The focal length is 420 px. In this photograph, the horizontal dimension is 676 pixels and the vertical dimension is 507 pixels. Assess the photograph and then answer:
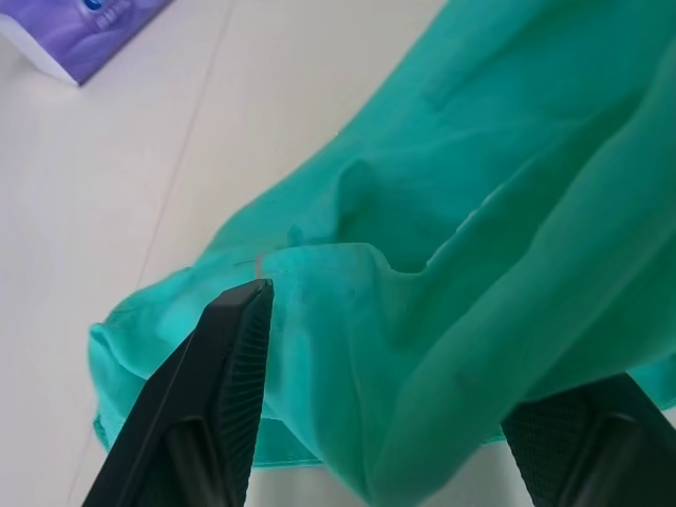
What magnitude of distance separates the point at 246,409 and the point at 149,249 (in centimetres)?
17.2

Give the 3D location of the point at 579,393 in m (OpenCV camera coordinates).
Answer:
(0.036, 0.021, 0.063)

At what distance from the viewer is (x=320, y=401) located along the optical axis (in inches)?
3.88

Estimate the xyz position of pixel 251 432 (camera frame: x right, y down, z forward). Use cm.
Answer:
(-1.7, 3.3, 7.8)

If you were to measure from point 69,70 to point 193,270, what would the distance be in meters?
0.276

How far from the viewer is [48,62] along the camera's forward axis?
0.335 metres

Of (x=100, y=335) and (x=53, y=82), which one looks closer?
(x=100, y=335)

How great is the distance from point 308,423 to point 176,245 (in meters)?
0.147

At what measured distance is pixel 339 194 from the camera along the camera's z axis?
0.475 feet

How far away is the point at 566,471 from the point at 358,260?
0.068 metres

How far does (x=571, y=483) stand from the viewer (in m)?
0.064

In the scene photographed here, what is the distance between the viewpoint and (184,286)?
161 mm

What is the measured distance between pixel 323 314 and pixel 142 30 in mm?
365

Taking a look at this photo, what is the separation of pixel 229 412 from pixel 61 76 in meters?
0.393

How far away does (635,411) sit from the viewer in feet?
0.194

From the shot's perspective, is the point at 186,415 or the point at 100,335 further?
the point at 100,335

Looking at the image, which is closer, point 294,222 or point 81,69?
point 294,222

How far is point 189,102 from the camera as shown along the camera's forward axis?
0.910ft

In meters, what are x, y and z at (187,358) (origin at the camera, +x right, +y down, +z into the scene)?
(-0.025, 0.017, 0.069)

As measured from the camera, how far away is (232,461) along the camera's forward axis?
0.223ft

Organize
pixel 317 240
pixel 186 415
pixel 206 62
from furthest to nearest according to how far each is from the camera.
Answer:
pixel 206 62, pixel 317 240, pixel 186 415

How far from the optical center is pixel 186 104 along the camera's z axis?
27.8 centimetres

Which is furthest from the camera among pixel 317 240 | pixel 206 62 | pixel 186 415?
pixel 206 62
